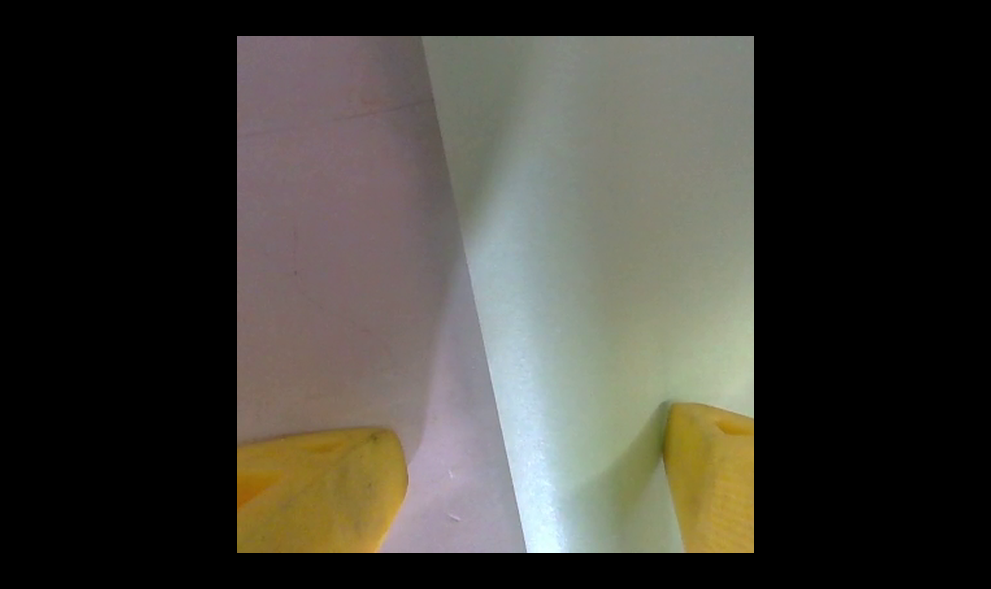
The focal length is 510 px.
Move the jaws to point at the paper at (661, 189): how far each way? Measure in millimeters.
Move 26 mm to the right and 41 mm up to align with the paper at (661, 189).
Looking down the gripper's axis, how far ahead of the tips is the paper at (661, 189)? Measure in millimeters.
15 mm more.
